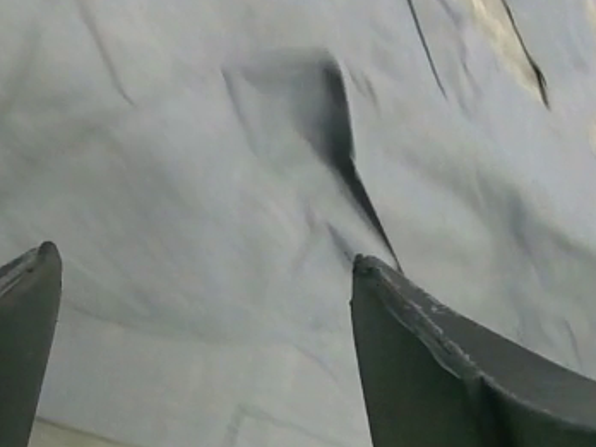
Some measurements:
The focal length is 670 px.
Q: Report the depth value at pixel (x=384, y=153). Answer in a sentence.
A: Looking through the camera, pixel (x=384, y=153) is about 16.5 in away.
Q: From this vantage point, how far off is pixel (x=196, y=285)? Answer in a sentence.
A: From the lens, pixel (x=196, y=285) is about 12.4 in away.
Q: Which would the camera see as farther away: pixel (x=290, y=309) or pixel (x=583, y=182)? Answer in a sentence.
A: Between pixel (x=290, y=309) and pixel (x=583, y=182), the object deeper in the scene is pixel (x=583, y=182).
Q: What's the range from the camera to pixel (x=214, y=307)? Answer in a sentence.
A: The camera is separated from pixel (x=214, y=307) by 12.7 in.
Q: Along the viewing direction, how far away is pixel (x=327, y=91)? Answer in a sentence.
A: The distance between the camera and pixel (x=327, y=91) comes out to 15.3 in.
